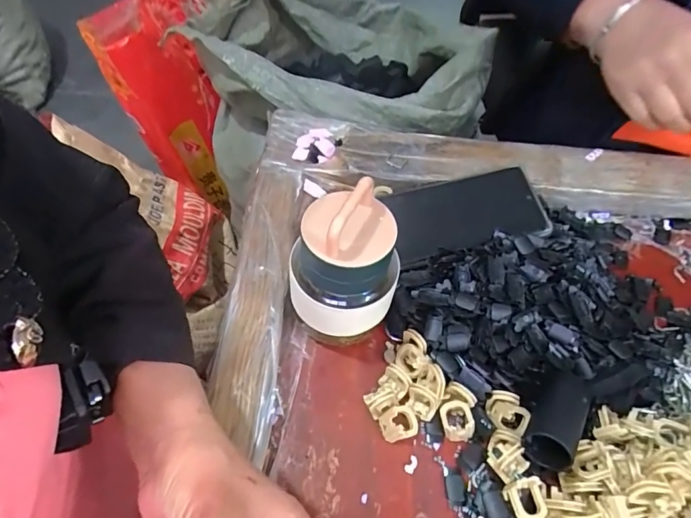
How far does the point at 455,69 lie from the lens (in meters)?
0.52

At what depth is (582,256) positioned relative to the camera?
14.86 inches

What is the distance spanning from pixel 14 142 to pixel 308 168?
24.8cm

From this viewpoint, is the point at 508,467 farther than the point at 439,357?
No

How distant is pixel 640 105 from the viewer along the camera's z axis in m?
0.39

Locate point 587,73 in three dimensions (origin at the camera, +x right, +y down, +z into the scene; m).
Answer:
(0.307, -0.236, 0.551)

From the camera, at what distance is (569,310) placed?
334 mm

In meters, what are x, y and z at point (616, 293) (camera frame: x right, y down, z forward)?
(0.231, 0.029, 0.370)

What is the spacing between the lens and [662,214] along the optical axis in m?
0.42

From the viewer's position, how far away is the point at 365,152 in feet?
1.41

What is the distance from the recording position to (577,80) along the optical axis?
0.58 meters

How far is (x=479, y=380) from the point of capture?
30.7 cm

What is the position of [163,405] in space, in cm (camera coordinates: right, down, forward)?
(-9.6, 7.7, 23.0)

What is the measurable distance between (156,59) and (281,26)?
0.782 feet

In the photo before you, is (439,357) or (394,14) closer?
(439,357)

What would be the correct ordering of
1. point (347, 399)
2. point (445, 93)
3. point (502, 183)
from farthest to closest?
point (445, 93)
point (502, 183)
point (347, 399)

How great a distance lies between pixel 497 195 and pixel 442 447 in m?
0.22

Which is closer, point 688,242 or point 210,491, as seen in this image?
point 210,491

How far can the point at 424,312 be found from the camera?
0.34m

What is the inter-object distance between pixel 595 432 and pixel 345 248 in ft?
0.72

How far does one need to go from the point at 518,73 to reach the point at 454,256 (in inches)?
16.11

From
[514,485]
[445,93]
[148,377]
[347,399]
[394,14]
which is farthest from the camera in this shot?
[394,14]

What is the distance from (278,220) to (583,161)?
30.7 centimetres
